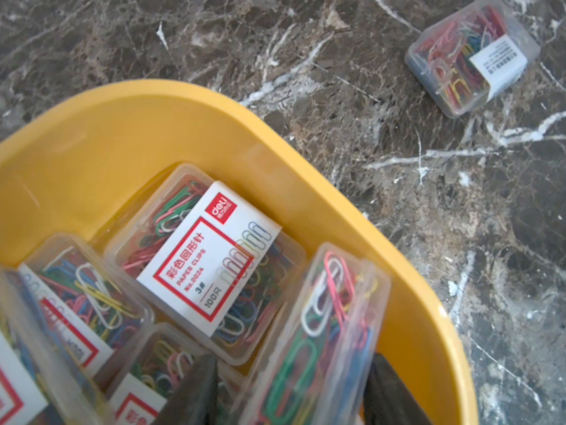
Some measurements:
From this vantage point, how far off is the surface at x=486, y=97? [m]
~0.182 m
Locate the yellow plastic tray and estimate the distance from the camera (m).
x=421, y=316, 0.108 m
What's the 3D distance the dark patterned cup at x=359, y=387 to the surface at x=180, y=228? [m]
Not in frame
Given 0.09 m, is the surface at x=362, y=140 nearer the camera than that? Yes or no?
No
